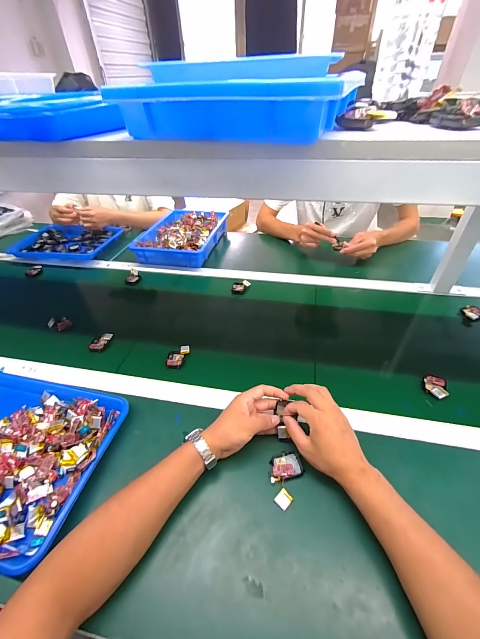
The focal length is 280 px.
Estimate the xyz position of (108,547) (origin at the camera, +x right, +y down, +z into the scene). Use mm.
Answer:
(-145, 254, 314)

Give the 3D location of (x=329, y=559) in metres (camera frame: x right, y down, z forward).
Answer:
(0.111, 0.299, 0.352)

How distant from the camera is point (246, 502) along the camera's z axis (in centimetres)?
40.4

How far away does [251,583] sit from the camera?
33.9 centimetres

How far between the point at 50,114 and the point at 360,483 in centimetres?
52.9

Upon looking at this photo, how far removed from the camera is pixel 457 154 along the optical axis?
0.265m

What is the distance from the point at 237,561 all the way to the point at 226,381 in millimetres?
310

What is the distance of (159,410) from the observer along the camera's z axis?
50.9 cm

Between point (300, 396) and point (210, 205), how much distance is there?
2.491m

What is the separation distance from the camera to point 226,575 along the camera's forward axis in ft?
1.130

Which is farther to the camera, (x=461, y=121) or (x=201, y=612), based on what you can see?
(x=201, y=612)

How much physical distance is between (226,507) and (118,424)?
218 millimetres

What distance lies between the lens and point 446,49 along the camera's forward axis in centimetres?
190.4

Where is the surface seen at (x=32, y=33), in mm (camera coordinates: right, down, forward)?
(-1358, -1876, 1858)

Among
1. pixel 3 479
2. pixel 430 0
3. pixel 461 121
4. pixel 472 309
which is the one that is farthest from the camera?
pixel 472 309

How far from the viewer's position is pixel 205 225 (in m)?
1.015

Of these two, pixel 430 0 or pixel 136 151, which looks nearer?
pixel 136 151

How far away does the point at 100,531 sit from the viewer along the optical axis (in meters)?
0.324

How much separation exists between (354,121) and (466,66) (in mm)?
2397

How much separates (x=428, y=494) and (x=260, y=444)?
25.2cm

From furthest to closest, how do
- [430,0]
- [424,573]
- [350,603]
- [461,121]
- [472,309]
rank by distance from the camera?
[472,309] > [430,0] > [350,603] > [424,573] > [461,121]

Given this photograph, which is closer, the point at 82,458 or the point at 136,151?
the point at 136,151

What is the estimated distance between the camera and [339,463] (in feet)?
1.222
